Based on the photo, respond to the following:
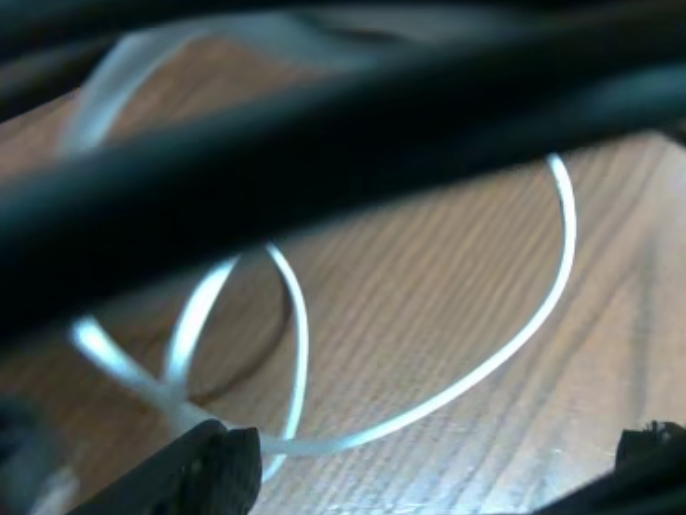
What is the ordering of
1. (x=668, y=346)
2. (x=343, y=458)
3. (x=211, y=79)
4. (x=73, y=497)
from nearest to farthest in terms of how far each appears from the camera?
(x=73, y=497) → (x=343, y=458) → (x=211, y=79) → (x=668, y=346)

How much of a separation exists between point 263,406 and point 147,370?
0.113ft

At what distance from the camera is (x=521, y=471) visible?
20.7cm

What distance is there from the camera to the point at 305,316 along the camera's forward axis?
0.202m

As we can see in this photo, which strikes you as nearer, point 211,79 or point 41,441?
point 41,441

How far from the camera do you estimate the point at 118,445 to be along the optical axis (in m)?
0.179

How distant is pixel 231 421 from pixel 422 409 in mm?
62

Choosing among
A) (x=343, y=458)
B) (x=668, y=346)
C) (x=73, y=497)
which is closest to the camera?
(x=73, y=497)

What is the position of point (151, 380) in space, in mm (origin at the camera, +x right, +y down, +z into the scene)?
(-54, 35, 185)

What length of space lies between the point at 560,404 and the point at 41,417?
0.167 metres

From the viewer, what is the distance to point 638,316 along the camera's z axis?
0.785ft

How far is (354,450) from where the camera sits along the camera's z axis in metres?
0.195

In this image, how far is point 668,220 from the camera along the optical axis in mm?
258

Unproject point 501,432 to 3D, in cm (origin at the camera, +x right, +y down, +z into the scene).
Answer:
(5.6, 6.2, 20.9)

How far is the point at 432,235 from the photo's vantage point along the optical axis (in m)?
0.223

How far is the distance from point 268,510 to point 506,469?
8.1 centimetres

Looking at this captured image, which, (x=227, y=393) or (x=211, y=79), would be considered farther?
(x=211, y=79)

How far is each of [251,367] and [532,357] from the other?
0.102 m

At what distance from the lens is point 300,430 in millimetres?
192

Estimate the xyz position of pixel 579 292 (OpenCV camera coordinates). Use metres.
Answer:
(0.096, 0.014, 0.234)

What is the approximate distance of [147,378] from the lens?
0.185 meters

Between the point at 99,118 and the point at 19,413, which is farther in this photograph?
the point at 99,118

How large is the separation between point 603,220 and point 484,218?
0.059 meters
